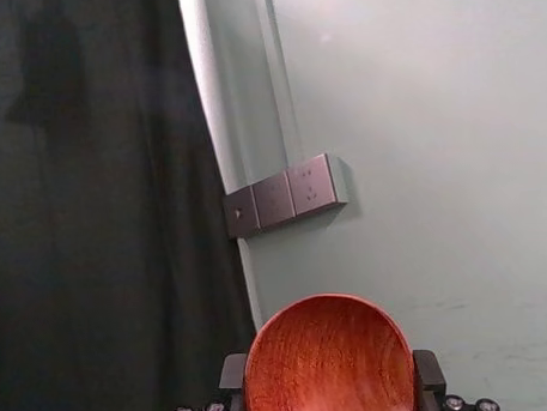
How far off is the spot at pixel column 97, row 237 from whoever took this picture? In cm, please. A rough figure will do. 84 cm, roughly.
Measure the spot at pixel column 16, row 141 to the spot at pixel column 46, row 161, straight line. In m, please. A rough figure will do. roughly 0.05 m
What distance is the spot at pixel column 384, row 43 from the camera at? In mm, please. 748 mm or so.
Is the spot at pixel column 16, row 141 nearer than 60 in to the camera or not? Yes.
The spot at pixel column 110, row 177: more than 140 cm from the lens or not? No.
